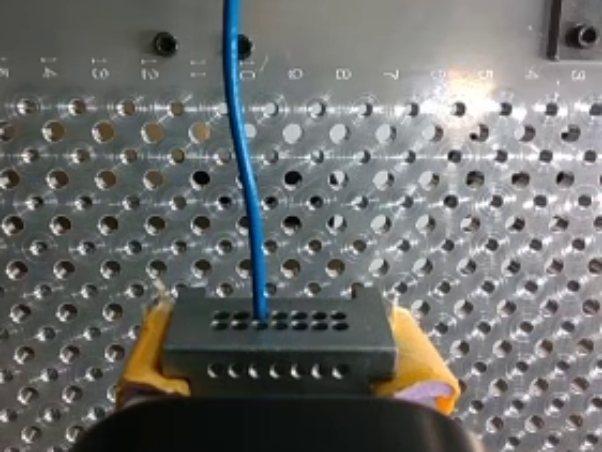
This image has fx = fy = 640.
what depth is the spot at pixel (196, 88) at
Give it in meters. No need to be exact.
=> Somewhere near 0.27m.
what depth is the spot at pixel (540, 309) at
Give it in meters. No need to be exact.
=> Somewhere near 0.31m.
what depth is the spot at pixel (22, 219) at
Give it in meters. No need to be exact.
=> Somewhere near 0.27m.
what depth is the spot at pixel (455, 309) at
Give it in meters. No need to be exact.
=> Somewhere near 0.30m.
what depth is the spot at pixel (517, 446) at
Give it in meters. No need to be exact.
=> Somewhere near 0.32m.
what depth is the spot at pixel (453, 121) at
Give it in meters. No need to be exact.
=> Somewhere near 0.28m.
